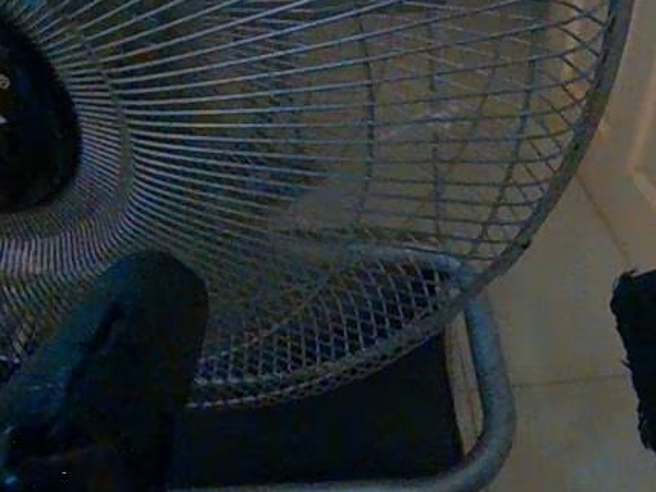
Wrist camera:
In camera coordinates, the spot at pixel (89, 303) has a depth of 8 centimetres.
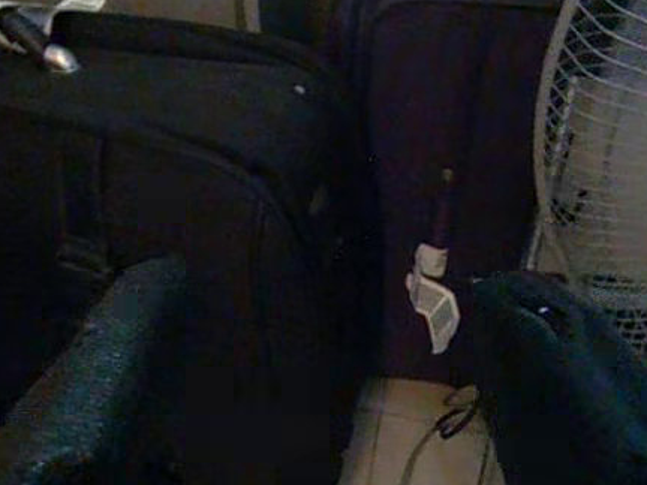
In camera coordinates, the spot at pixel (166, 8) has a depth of 65 centimetres.
